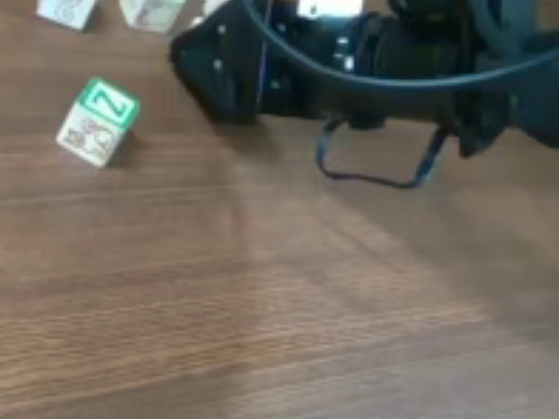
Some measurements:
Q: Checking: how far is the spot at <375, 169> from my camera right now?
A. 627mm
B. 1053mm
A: A
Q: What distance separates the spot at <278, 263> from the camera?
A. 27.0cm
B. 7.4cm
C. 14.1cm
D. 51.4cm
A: D
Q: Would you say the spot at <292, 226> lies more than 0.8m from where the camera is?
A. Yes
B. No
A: B
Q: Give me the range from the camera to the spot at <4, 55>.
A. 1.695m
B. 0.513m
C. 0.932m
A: B
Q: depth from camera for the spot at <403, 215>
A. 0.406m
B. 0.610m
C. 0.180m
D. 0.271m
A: B
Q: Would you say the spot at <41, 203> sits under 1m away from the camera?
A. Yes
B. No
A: A
